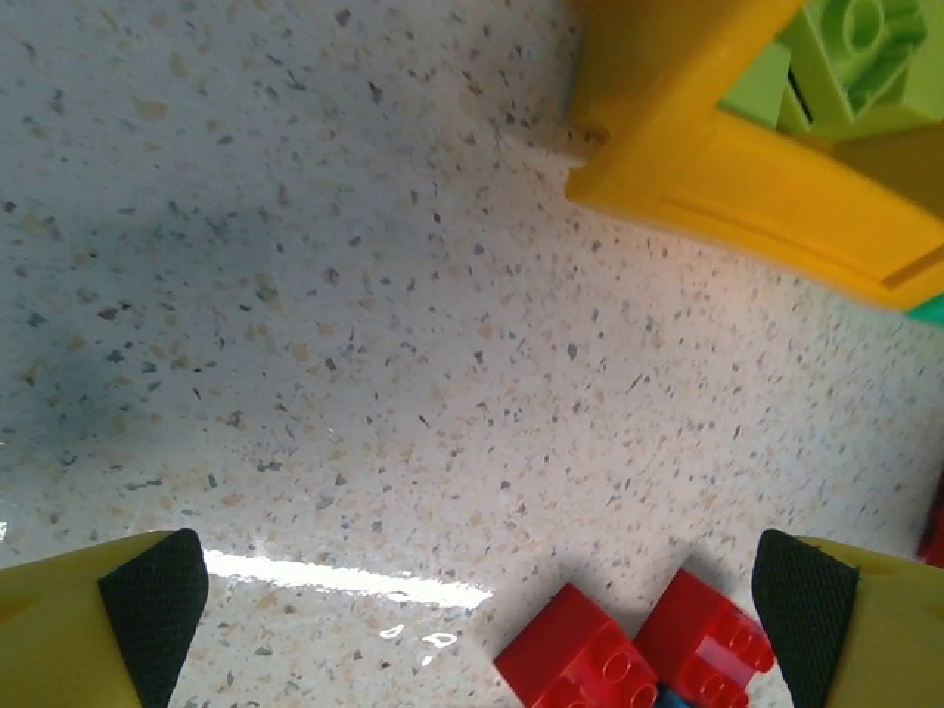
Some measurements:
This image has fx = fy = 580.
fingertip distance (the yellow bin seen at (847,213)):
115 millimetres.
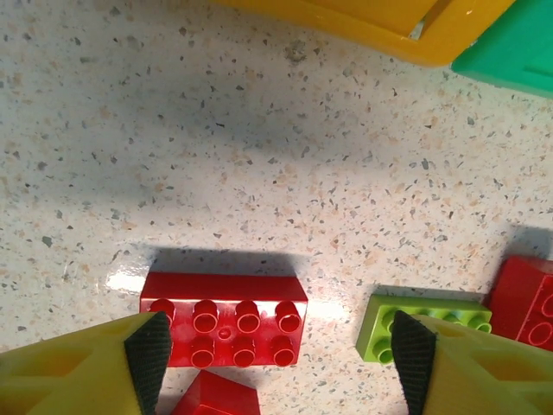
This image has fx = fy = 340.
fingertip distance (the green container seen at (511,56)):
102 millimetres.
